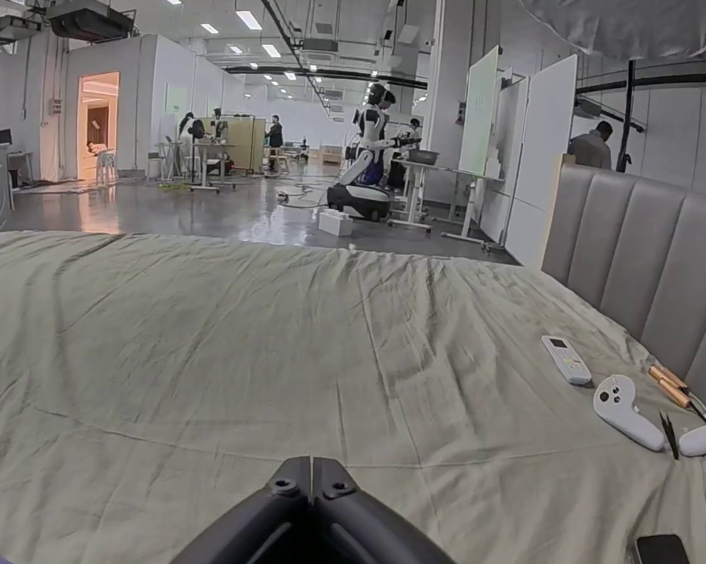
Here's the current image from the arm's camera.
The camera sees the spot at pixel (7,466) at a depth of 21 cm.
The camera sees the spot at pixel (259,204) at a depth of 453 cm.
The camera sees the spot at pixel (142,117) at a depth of 580 cm.
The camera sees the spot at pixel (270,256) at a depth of 90 cm.
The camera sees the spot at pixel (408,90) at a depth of 663 cm.
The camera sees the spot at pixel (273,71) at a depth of 648 cm.
